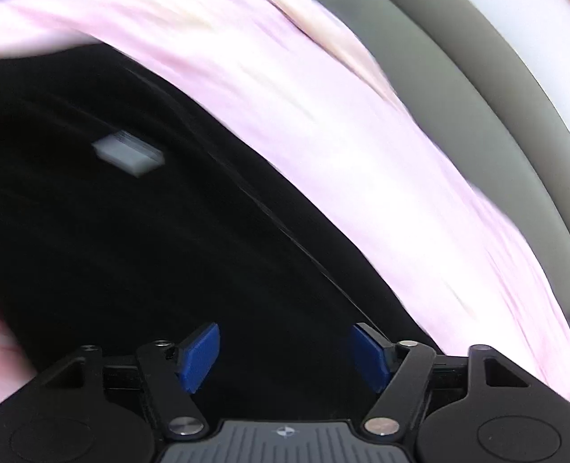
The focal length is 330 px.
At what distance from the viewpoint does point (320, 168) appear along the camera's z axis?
0.492 metres

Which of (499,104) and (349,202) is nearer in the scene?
(349,202)

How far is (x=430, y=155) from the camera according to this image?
86.0cm

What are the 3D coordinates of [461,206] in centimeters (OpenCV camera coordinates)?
(49.0, -7.6, 83.7)

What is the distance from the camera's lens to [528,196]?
105.2 centimetres

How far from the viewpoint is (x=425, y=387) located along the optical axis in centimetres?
7.5

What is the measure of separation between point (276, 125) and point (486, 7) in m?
1.271

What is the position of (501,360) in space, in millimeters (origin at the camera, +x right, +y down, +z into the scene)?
(65, 37, 78)

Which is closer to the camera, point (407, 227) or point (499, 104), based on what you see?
point (407, 227)

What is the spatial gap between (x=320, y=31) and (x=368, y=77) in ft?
0.630

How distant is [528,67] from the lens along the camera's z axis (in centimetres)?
100.2

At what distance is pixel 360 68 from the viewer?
0.864 meters

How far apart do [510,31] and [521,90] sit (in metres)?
0.279

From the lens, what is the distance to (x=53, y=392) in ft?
0.193

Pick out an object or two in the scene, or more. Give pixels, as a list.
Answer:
- pants (126, 242)

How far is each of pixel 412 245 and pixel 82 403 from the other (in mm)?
573

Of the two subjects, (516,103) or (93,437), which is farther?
(516,103)

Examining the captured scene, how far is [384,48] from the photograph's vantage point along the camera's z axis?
1.089m
